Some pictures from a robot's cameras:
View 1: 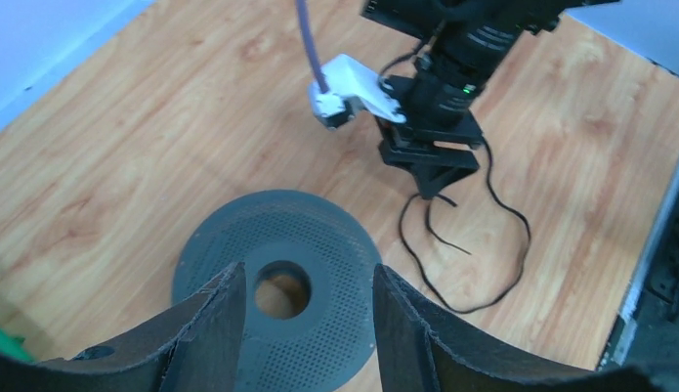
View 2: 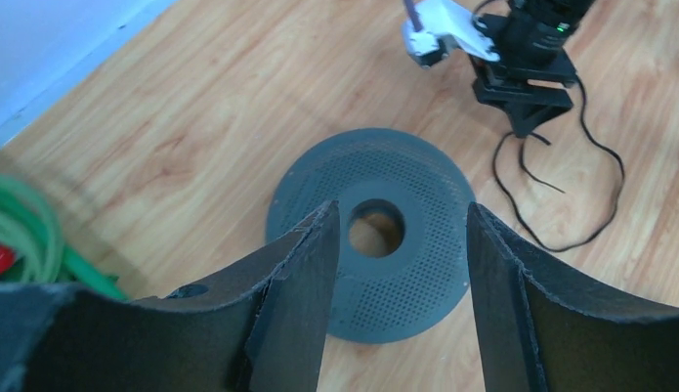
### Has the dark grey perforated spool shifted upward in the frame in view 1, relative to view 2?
no

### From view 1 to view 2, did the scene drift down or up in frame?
up

